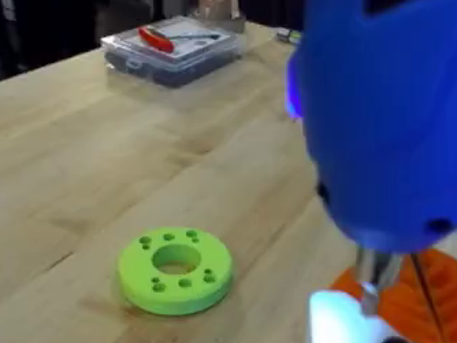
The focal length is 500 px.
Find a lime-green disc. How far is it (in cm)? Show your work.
Pixel: (175, 261)
Endpoints: (118, 271), (231, 271)
Apparent span = 231 − 118 = 113 px
Physical span ≈ 8.6 cm
Depth = focal length × physical span ÷ apparent span = 500 × 8.6 ÷ 113 = 38.1 cm
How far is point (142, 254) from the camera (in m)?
0.392
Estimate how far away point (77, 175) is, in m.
0.505
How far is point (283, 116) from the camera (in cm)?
67.8
